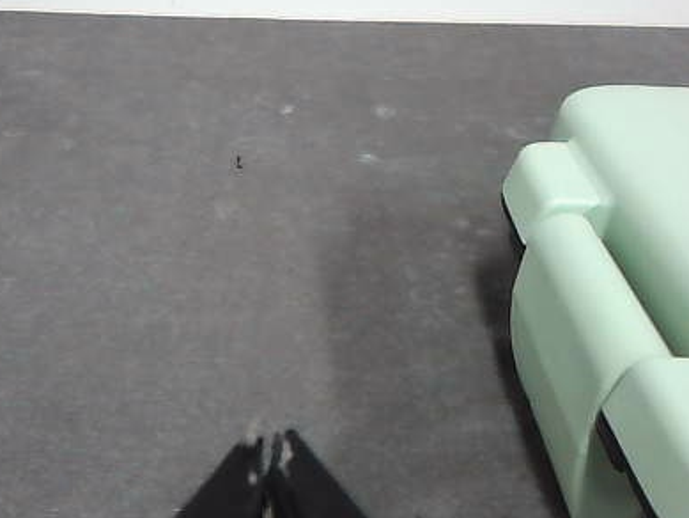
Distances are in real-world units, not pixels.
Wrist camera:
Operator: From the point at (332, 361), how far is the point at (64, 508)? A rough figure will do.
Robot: 0.12 meters
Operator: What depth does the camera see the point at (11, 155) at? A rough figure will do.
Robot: 0.44 meters
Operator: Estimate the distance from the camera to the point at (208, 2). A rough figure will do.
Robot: 0.67 meters
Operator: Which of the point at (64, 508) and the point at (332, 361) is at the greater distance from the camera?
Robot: The point at (332, 361)
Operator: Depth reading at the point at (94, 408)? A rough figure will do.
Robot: 0.28 meters
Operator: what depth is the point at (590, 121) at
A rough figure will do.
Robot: 0.31 meters
